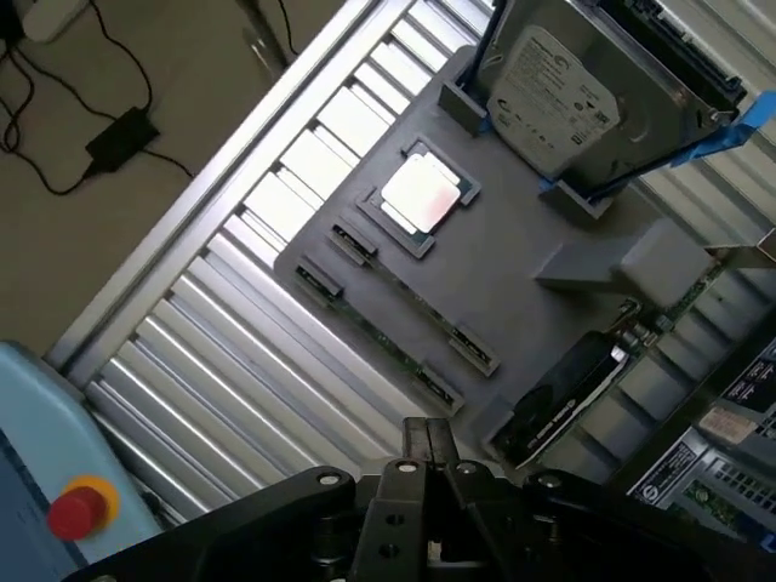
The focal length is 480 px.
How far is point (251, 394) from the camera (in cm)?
34.6
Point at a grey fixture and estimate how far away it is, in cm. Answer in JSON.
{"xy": [523, 232], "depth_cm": 32.8}
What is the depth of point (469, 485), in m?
0.102
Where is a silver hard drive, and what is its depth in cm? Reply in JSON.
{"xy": [571, 104], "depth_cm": 23.3}
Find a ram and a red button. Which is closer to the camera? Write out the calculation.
Ram: pixel (387, 342), depth: about 33.0 cm
Red button: pixel (74, 508), depth: about 28.3 cm
Depths: 28.3 < 33.0
Answer: red button
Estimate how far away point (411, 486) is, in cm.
10.1
